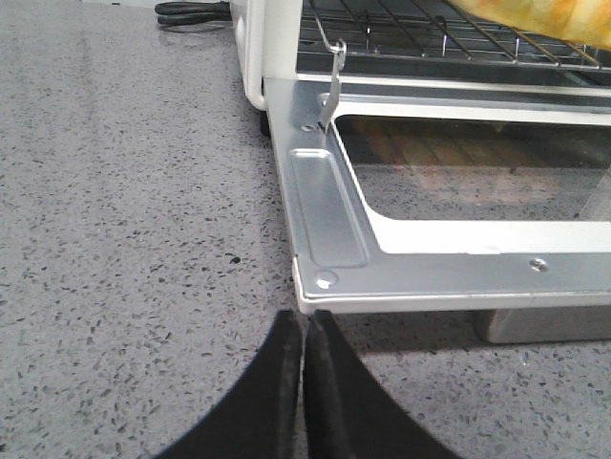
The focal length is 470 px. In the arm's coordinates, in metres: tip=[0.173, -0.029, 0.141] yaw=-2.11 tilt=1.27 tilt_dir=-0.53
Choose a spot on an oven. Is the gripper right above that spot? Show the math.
Oven: pixel (425, 186)
Going straight down, the gripper lands at: (302, 435)
Error right in the picture ≈ 0.067 m
Error up in the picture ≈ 0.141 m
Picture right, in the arm's axes = (cos(yaw), sin(yaw)) = (cos(-2.11), sin(-2.11)) = (-0.513, -0.858)
Picture up, in the arm's axes = (-sin(yaw), cos(yaw)) = (0.858, -0.513)
Move = error right · picture right + error up · picture up = 0.067 · (-0.513, -0.858) + 0.141 · (0.858, -0.513) = (0.087, -0.130) m
New position = tip + move = (0.173, -0.029) + (0.087, -0.130) = (0.260, -0.159) m
Distance to move = √(0.087² + (-0.130)²) = 0.156 m
Lined up (within 0.02 m)? 0.156 ≥ 0.02, so no
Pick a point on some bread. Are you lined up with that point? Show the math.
Bread: pixel (582, 21)
Going straight down, the gripper lands at: (302, 435)
Error right in the picture ≈ 0.144 m
Error up in the picture ≈ 0.183 m
Picture right, in the arm's axes = (cos(yaw), sin(yaw)) = (cos(-2.11), sin(-2.11)) = (-0.513, -0.858)
Picture up, in the arm's axes = (-sin(yaw), cos(yaw)) = (0.858, -0.513)
Move = error right · picture right + error up · picture up = 0.144 · (-0.513, -0.858) + 0.183 · (0.858, -0.513) = (0.083, -0.217) m
New position = tip + move = (0.173, -0.029) + (0.083, -0.217) = (0.256, -0.246) m
Distance to move = √(0.083² + (-0.217)²) = 0.232 m
Lined up (within 0.02 m)? 0.232 ≥ 0.02, so no
